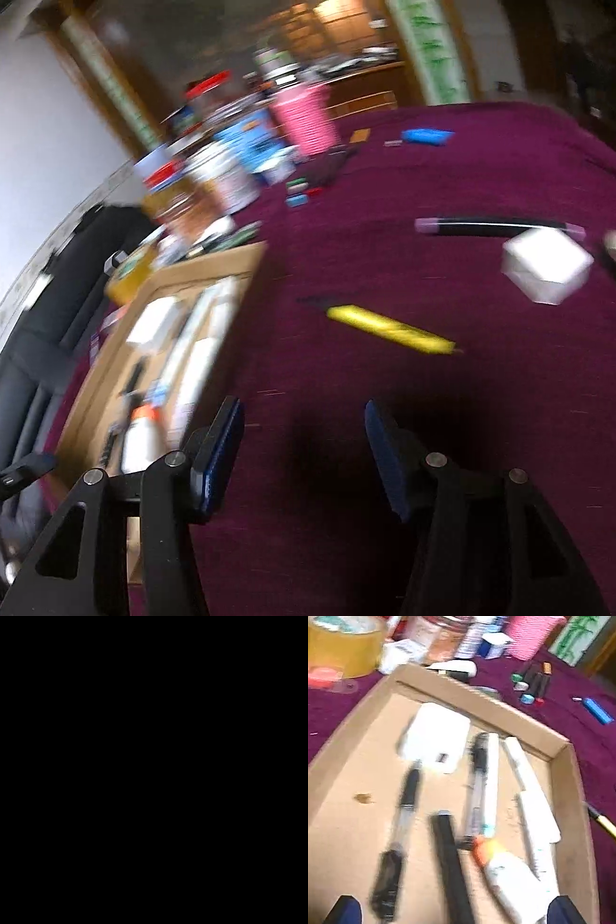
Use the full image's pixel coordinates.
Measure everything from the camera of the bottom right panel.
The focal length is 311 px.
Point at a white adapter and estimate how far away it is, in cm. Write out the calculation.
Position in the image: (436, 734)
Edges: (408, 726), (464, 751)
Size in pixels = sqrt((464 - 408)^2 + (751 - 726)^2) = 61 px
Actual size: about 5.1 cm
Distance = focal length * actual size / size in pixels = 311 * 5.1 / 61 = 26.0 cm
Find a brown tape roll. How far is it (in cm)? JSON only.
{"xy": [340, 638], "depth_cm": 25.9}
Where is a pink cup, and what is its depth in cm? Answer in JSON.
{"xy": [532, 623], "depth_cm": 49.6}
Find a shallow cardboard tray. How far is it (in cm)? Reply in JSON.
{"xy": [315, 830], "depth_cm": 18.8}
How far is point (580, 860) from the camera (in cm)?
23.3
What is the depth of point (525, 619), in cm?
49.6
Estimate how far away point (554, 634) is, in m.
1.133
